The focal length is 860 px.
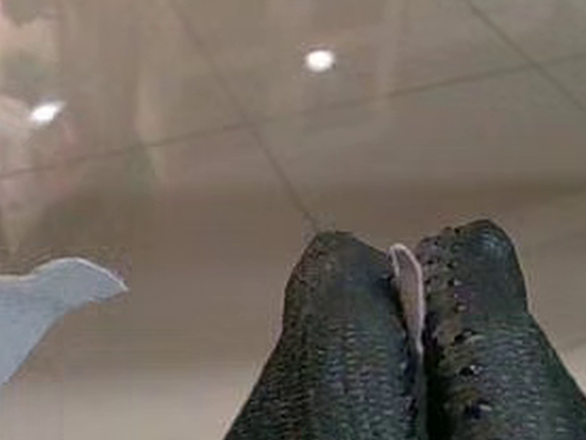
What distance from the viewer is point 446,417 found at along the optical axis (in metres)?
0.066

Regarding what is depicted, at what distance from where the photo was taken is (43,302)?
158 mm

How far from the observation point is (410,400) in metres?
0.067

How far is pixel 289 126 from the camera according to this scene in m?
1.308

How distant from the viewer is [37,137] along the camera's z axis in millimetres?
1276

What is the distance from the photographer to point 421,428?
2.60 inches
